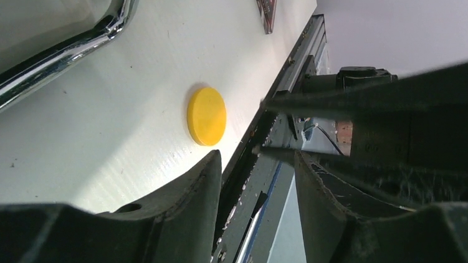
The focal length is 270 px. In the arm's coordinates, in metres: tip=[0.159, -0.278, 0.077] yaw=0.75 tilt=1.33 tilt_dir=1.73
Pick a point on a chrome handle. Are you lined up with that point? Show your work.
Chrome handle: pixel (21, 80)
Where the gripper would land if lowered straight down: (157, 153)
Gap right in the picture ≈ -0.081 m
Gap up in the picture ≈ 0.032 m
Picture right, in the arm's axes = (cos(yaw), sin(yaw)) = (cos(0.75), sin(0.75)) = (0.732, 0.682)
Picture up, in the arm's axes = (-sin(yaw), cos(yaw)) = (-0.682, 0.732)
Move = gap right · picture right + gap up · picture up = -0.081 · (0.732, 0.682) + 0.032 · (-0.682, 0.732) = (-0.081, -0.032) m
Target = tip + move = (0.159, -0.278) + (-0.081, -0.032) = (0.078, -0.310) m
Length of the move = √((-0.081)² + (-0.032)²) = 0.087 m
Lined up (within 0.02 m)? 0.087 ≥ 0.02, so no
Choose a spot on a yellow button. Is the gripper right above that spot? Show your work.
Yellow button: pixel (207, 108)
Where the gripper would land if lowered straight down: (157, 153)
Gap right in the picture ≈ 0.049 m
Gap up in the picture ≈ 0.035 m
Picture right, in the arm's axes = (cos(yaw), sin(yaw)) = (cos(0.75), sin(0.75)) = (0.732, 0.682)
Picture up, in the arm's axes = (-sin(yaw), cos(yaw)) = (-0.682, 0.732)
Move = gap right · picture right + gap up · picture up = 0.049 · (0.732, 0.682) + 0.035 · (-0.682, 0.732) = (0.012, 0.059) m
Target = tip + move = (0.159, -0.278) + (0.012, 0.059) = (0.171, -0.219) m
Length of the move = √(0.012² + 0.059²) = 0.060 m
Lined up (within 0.02 m)? 0.060 ≥ 0.02, so no
